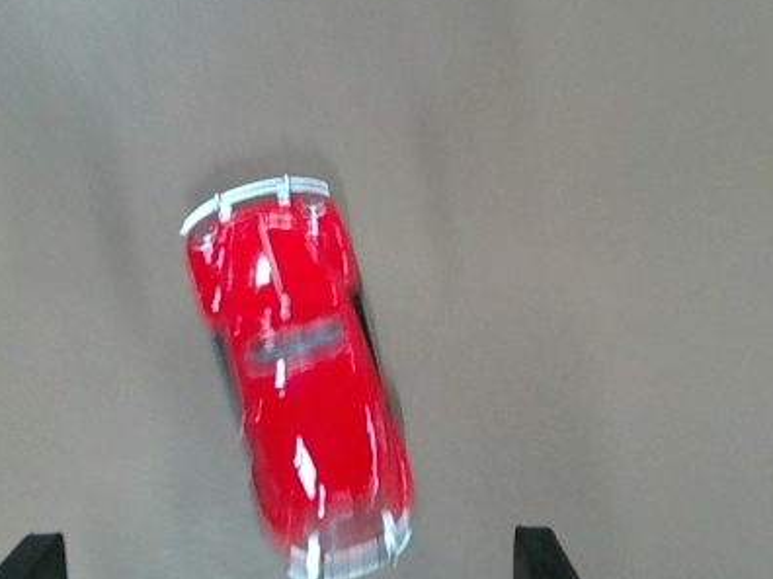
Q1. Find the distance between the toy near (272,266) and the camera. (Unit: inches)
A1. About 8.2 in from the camera.

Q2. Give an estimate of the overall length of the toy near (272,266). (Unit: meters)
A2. Around 0.123 m long.

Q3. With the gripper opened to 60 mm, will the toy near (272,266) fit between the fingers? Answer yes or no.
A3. Yes.

